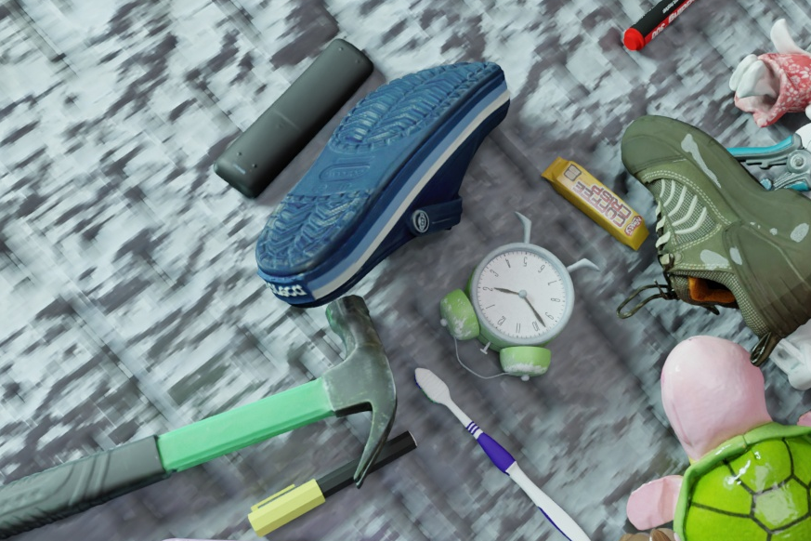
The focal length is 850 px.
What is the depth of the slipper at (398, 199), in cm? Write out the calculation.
Edges: (483, 62), (297, 306)
True size across the view ≈ 22.5 cm
Size in the image = √((483 - 297)² + (306 - 62)²) = 307 px
Depth = focal length × true size / size in the image = 850 × 22.5 / 307 = 62.3 cm
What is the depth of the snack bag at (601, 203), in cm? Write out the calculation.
Edges: (550, 164), (645, 239)
True size across the view ≈ 9.8 cm
Size in the image = √((645 - 550)² + (239 - 164)²) = 121 px
Depth = focal length × true size / size in the image = 850 × 9.8 / 121 = 68.8 cm
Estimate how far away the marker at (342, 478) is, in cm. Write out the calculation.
Edges: (251, 525), (412, 437)
True size across the view ≈ 12.9 cm
Size in the image = √((412 - 251)² + (525 - 437)²) = 183 px
Depth = focal length × true size / size in the image = 850 × 12.9 / 183 = 59.9 cm
